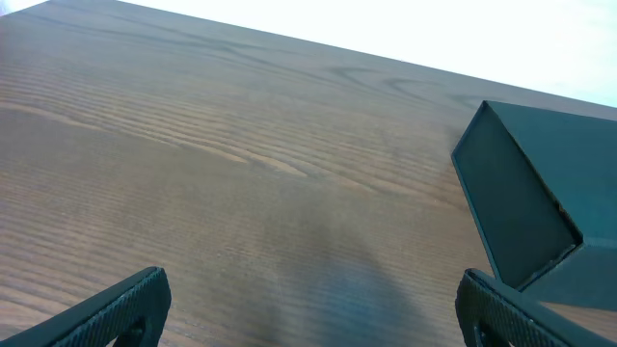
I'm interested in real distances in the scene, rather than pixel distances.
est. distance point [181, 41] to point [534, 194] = 20.5 inches.
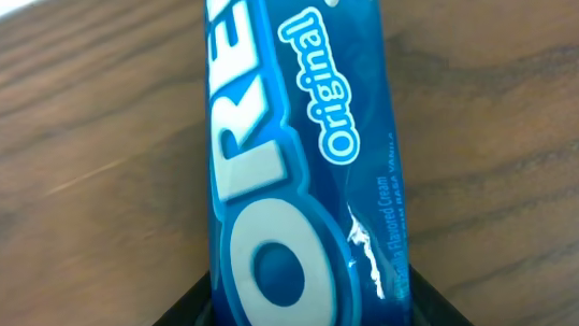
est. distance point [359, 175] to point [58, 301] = 3.8 inches.
